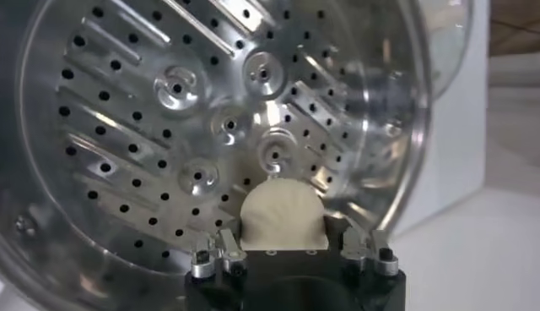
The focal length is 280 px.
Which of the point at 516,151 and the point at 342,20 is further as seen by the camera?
the point at 516,151

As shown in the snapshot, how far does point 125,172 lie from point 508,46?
1519 millimetres

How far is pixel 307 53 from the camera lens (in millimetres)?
249

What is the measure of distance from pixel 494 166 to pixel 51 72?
910mm

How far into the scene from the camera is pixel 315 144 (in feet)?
0.89

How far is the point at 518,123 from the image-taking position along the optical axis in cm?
92.2

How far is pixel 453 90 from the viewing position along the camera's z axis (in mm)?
542

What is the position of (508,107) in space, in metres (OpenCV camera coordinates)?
(0.890, -0.193, 1.050)

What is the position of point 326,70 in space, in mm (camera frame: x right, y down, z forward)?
(50, -82, 260)

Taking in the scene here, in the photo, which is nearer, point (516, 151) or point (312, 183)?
point (312, 183)

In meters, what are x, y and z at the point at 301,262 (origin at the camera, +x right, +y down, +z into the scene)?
(0.016, 0.058, 0.157)

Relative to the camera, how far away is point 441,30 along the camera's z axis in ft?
1.60

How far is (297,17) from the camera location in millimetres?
238

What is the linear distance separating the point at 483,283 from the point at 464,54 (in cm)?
40.7

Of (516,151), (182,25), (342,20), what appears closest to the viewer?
(182,25)

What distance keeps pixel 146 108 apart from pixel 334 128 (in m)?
0.17

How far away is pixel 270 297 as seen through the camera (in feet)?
0.42

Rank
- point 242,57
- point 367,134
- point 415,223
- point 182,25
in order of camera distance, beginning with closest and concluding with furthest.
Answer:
1. point 182,25
2. point 242,57
3. point 367,134
4. point 415,223

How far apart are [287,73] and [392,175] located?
13.2cm

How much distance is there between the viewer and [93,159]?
203 mm

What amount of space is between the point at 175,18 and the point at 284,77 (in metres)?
0.10

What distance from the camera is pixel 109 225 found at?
21.8 centimetres

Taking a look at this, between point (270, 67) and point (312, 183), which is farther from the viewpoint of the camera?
point (312, 183)
